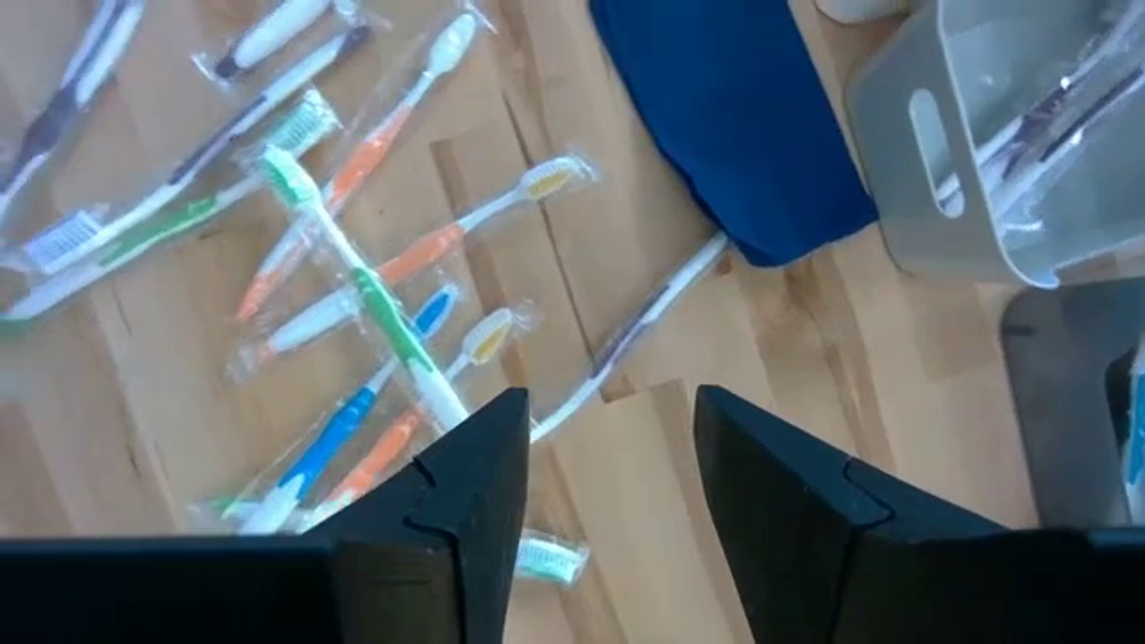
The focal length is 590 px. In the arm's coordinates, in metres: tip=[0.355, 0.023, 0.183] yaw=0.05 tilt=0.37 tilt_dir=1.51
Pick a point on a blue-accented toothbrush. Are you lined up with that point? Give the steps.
Blue-accented toothbrush: pixel (269, 517)
Spot straight below the gripper: (574, 355)
Offset right in the image: about -0.146 m
Offset up in the image: about -0.077 m
Image right, in the arm's axes = (cos(yaw), sin(yaw)) = (cos(0.05), sin(0.05)) = (0.999, 0.050)
Image up, in the arm's axes = (-sin(yaw), cos(yaw)) = (-0.050, 0.999)
Move = offset right * image right + offset up * image up = -0.146 * (0.999, 0.050) + (-0.077) * (-0.050, 0.999) = (-0.142, -0.084) m
New position = tip + move = (0.355, 0.023) + (-0.142, -0.084) = (0.213, -0.061) m
Distance to move = sqrt((-0.142)^2 + (-0.084)^2) = 0.165 m
Lined up (within 0.02 m)? 0.165 >= 0.02, so no
